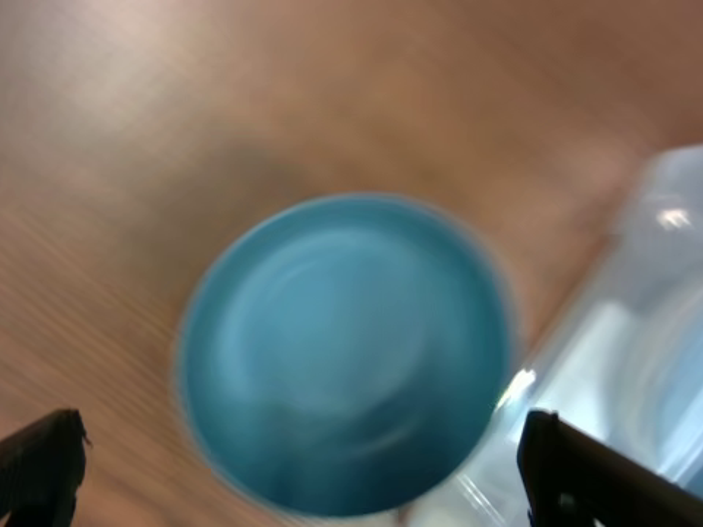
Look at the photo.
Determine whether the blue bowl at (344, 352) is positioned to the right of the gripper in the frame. Yes
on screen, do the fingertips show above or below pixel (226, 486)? Above
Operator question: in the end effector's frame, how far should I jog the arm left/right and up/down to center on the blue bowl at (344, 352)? 2.7 centimeters to the right, then 12.4 centimeters down
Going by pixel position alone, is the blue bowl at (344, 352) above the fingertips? Yes
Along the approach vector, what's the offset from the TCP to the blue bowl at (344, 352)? 19.5 centimeters
